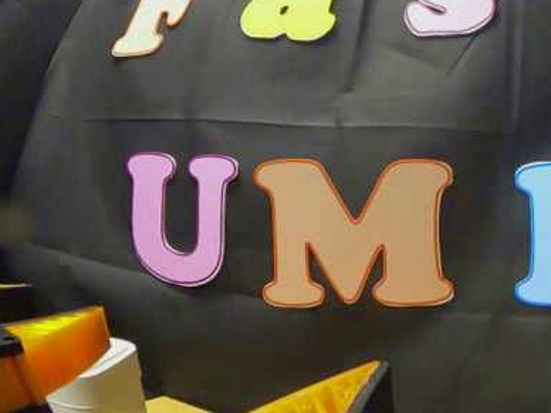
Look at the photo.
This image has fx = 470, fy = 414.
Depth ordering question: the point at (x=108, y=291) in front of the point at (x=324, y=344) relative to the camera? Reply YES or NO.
NO

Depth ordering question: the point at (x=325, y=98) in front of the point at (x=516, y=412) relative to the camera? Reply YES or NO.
NO

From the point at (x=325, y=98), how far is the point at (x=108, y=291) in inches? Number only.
29.1

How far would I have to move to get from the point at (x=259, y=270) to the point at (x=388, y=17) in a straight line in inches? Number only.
25.2

